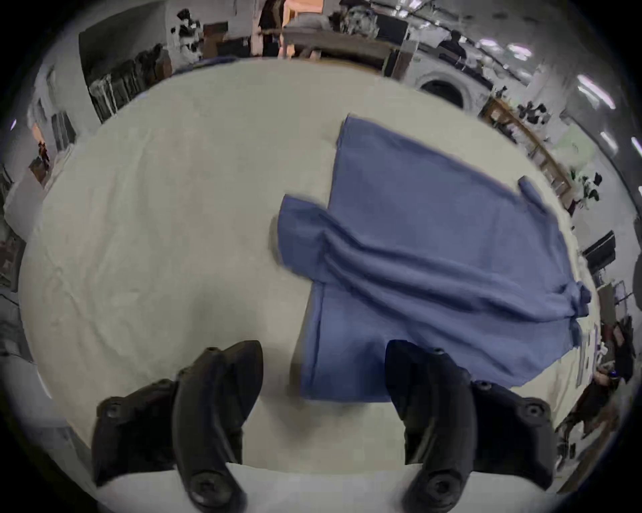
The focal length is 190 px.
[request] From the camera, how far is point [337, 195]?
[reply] 16 cm
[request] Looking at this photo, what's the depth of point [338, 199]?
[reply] 16 cm
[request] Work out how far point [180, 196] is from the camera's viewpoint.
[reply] 14 cm
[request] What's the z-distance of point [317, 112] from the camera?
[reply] 22 cm
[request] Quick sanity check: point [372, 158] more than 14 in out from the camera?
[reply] no
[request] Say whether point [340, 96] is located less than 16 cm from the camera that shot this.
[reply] no
